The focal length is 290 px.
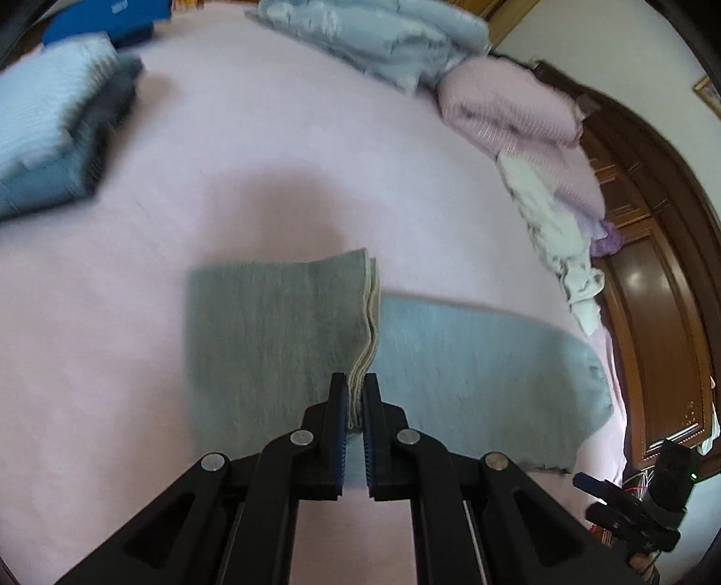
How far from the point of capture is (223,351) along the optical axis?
15.5 cm

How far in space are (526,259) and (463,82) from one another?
51.2 cm

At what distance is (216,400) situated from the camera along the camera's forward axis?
0.459 ft

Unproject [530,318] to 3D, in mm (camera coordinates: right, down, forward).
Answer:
(232, 33, 338)

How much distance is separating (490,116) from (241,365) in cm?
74.4

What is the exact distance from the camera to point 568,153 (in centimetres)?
62.8

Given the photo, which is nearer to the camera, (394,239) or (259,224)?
(259,224)

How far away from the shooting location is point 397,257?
0.263 m

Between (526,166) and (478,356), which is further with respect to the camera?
(526,166)

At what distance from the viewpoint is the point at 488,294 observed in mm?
315

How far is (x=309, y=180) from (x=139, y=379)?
0.724 ft

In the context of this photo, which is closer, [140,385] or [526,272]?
[140,385]

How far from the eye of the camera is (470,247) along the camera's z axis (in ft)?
1.112

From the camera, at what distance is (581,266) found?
1.660ft

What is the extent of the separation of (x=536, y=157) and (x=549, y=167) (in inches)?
1.92

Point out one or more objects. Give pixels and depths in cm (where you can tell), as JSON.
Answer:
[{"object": "light blue quilt", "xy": [373, 29]}, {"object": "wooden headboard", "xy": [657, 266]}, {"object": "bright blue garment", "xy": [113, 15]}, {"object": "grey garment", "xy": [475, 383], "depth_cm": 23.6}]

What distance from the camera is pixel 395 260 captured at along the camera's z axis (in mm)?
259

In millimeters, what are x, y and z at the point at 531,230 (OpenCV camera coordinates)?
(352, -132, 503)
